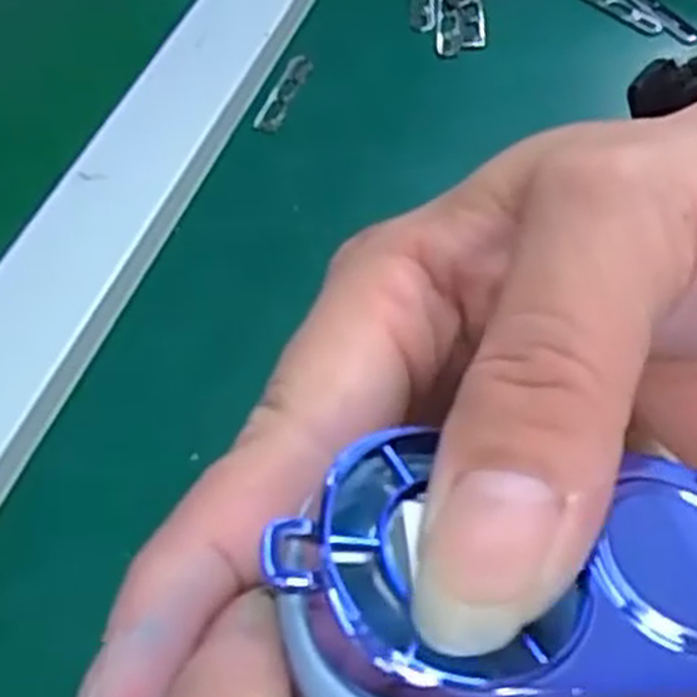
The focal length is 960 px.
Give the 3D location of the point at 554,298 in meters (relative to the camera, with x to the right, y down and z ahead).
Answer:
(0.026, -0.006, 0.119)

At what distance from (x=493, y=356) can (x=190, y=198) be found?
0.236 metres

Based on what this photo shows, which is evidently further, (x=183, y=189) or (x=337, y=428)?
(x=183, y=189)

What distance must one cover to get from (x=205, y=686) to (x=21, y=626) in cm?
16.2

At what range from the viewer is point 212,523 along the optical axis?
0.415ft

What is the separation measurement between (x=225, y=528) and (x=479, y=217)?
0.060m

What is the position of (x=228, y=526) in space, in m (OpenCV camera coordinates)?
(-0.015, 0.022, 0.127)

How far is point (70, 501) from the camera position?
0.893ft

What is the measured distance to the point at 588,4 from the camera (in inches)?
15.15

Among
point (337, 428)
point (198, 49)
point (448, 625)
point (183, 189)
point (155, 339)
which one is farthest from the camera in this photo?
point (198, 49)

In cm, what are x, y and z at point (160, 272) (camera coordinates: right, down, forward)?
(-6.0, -2.5, 31.8)

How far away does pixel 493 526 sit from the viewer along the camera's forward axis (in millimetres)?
110

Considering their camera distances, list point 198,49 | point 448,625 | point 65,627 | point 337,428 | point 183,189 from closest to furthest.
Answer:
point 448,625 → point 337,428 → point 65,627 → point 183,189 → point 198,49

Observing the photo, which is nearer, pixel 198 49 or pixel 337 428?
pixel 337 428

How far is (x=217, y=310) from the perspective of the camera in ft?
1.021

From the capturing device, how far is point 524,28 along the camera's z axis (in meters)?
0.382

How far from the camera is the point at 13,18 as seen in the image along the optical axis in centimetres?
84.7

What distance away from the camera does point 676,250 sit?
12.4cm

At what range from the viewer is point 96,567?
264 mm

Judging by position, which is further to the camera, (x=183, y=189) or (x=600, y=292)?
(x=183, y=189)

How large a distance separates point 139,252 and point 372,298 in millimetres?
187

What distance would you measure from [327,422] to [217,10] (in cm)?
29.6

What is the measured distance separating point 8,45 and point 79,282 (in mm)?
639
